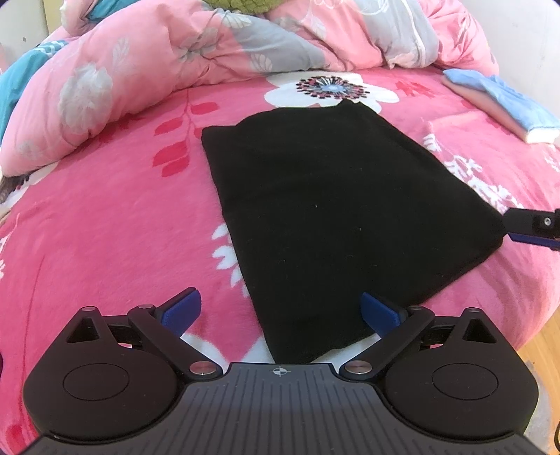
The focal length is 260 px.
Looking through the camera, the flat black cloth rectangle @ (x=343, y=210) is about 19.6 cm away.
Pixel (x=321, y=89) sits 41.5 cm from the camera.
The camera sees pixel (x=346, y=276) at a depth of 16.2 cm.
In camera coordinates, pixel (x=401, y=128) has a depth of 31.0 cm.
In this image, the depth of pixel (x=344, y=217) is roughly 19.2 cm.
